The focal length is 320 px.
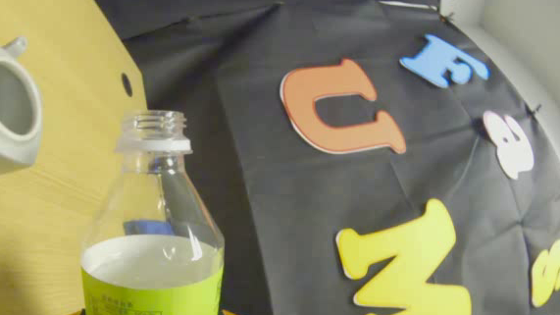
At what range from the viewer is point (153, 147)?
0.348 ft

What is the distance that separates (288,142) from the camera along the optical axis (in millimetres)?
714

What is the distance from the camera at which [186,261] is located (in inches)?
3.91

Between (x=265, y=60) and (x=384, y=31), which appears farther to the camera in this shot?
(x=384, y=31)

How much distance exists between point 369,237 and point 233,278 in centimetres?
29.7

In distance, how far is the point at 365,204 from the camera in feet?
2.200

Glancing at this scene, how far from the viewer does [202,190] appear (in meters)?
0.623

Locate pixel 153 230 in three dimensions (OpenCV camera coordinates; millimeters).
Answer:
(-42, 28, 98)

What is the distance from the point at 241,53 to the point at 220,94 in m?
0.188

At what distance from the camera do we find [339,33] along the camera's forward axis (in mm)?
976

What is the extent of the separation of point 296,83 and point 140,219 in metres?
0.763

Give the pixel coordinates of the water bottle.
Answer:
[152,279]

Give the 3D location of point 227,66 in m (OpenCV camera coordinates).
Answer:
(-0.128, -0.279, 0.811)

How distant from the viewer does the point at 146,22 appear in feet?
2.626

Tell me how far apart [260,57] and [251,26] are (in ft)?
0.572

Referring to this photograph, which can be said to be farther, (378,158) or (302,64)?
(302,64)

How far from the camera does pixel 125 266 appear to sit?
0.089 meters

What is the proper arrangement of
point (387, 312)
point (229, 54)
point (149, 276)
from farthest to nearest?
point (229, 54)
point (387, 312)
point (149, 276)
